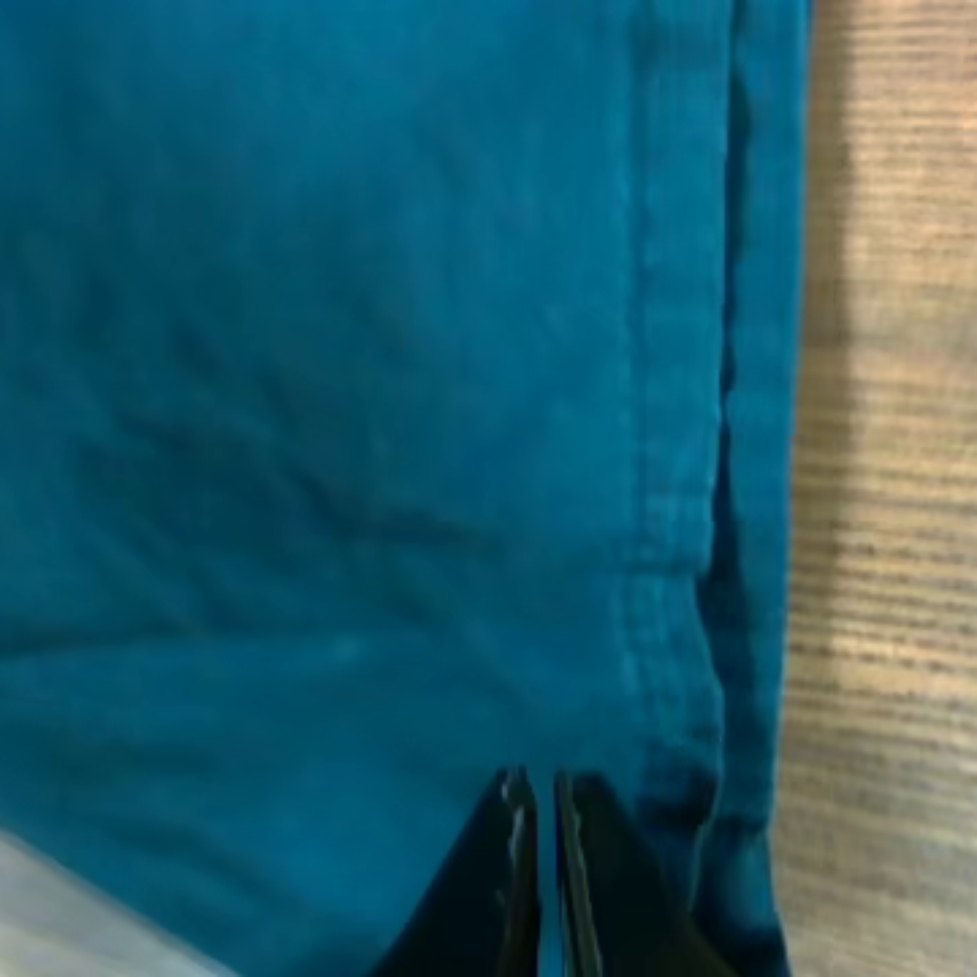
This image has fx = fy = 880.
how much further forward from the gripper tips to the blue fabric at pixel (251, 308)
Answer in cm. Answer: It's 6.2 cm.
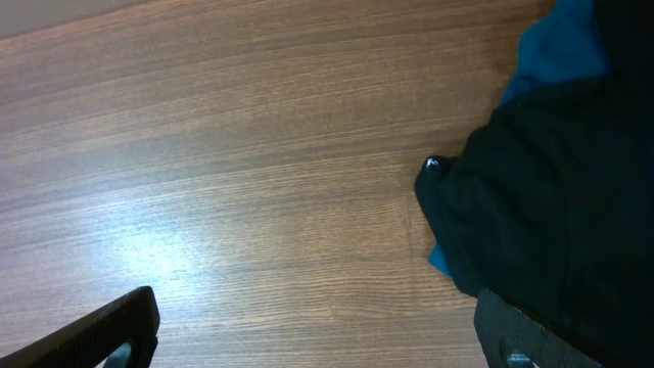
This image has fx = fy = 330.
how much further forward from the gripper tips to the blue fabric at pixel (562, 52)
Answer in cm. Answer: It's 23.3 cm.
